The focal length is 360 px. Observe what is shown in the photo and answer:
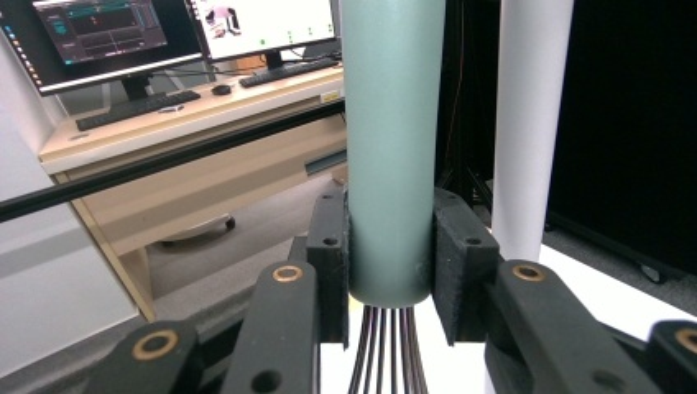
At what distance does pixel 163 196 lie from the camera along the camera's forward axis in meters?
1.254

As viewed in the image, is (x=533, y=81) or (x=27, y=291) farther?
(x=27, y=291)

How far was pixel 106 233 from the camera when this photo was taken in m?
1.198

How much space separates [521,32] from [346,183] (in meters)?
1.926

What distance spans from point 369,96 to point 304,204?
6.194 feet

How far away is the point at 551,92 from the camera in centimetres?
11.0

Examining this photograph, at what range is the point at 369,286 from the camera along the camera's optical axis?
0.305 feet

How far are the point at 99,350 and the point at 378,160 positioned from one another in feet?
5.136

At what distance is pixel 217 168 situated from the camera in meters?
1.315

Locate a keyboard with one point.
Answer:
[135, 105]

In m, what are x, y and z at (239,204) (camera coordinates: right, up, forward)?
(-0.431, -0.028, 1.403)

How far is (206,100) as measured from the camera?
130.9 cm

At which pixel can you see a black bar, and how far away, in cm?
(165, 161), 92.4 cm

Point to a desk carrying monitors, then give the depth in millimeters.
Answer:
(207, 120), 1185 millimeters

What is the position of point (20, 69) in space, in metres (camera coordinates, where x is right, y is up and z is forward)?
(-1.075, 0.418, 1.162)

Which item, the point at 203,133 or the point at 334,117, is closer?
the point at 203,133

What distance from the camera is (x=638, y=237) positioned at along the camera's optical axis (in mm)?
1130

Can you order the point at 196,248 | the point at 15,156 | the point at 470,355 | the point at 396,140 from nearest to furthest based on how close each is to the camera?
1. the point at 396,140
2. the point at 470,355
3. the point at 15,156
4. the point at 196,248

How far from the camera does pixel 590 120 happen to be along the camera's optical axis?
1112 millimetres

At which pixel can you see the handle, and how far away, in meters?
[392,148], 0.084 meters

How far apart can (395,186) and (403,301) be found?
30 mm
